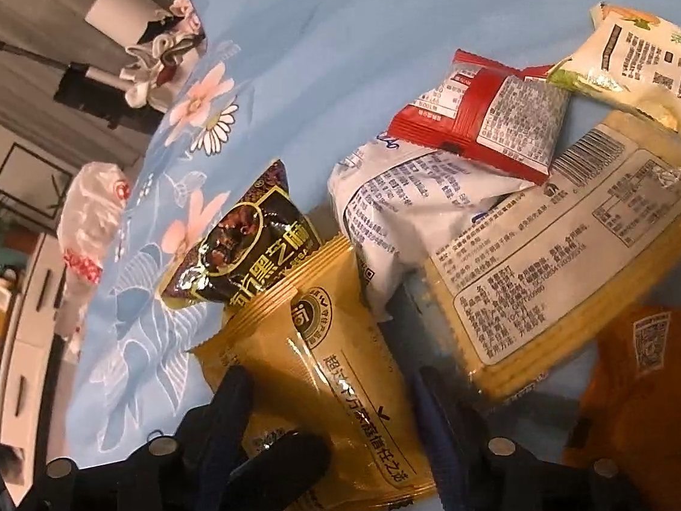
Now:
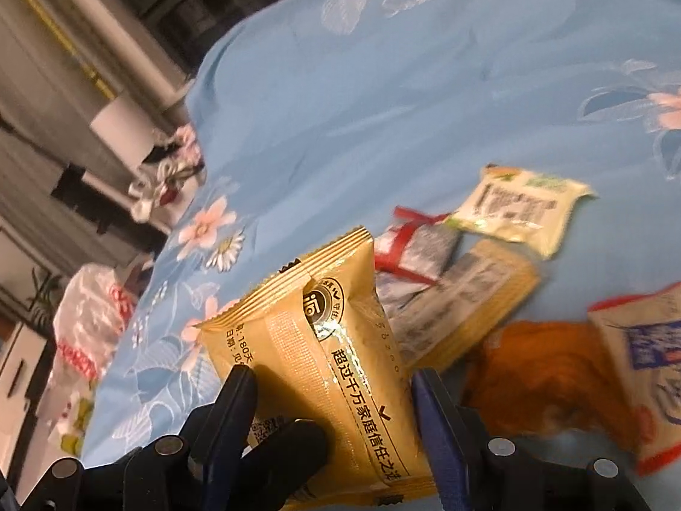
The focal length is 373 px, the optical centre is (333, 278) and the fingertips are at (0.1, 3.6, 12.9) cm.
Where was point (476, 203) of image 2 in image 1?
[602, 50]
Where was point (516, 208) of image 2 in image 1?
[668, 72]
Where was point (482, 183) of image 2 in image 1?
[605, 23]
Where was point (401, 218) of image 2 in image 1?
[468, 64]
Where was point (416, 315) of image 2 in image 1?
[510, 244]
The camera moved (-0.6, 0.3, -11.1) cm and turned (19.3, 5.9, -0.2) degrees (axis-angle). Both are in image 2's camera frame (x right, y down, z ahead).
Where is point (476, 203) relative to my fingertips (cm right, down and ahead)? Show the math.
Match in image 1: (602, 50)
Lens distortion: too large to triangulate
Estimated depth: about 24.0 cm
Right of the camera: about 9.9 cm
Down from the camera: about -5.2 cm
Offset = (right, down, depth) - fingertips = (9.9, -5.2, 24.0) - (0.1, 3.6, 12.9) = (9.8, -8.8, 11.1) cm
Between the fingers? no
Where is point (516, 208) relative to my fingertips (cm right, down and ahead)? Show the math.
Match in image 1: (668, 72)
Lens distortion: too large to triangulate
Estimated depth: about 22.2 cm
Right of the camera: about 12.1 cm
Down from the camera: about -4.7 cm
Offset = (right, down, depth) - fingertips = (12.1, -4.7, 22.2) - (0.1, 3.6, 12.9) = (12.0, -8.3, 9.3) cm
Between the fingers? no
